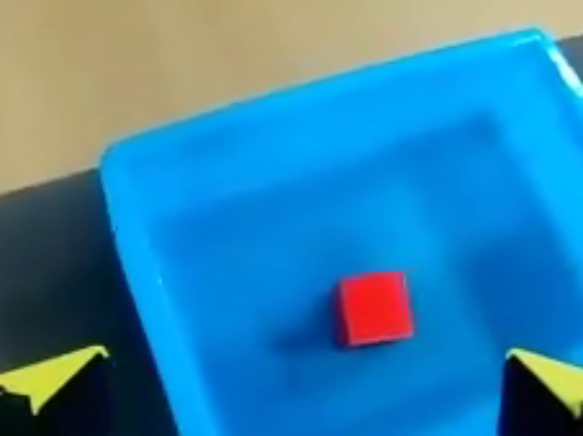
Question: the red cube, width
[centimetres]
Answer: 3

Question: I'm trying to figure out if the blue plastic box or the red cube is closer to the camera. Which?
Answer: blue plastic box

